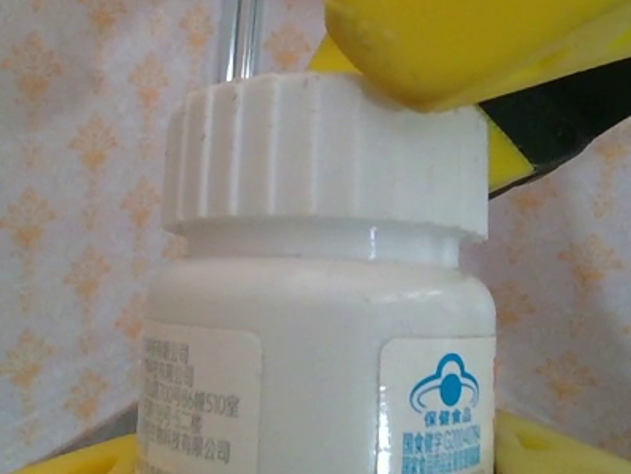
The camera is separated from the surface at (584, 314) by 63.2 cm.
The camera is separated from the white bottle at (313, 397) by 5.9 cm.
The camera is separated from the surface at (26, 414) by 54.8 cm.
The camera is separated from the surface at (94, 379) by 62.5 cm.
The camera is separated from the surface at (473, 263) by 66.7 cm.
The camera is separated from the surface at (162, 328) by 6.7 cm.
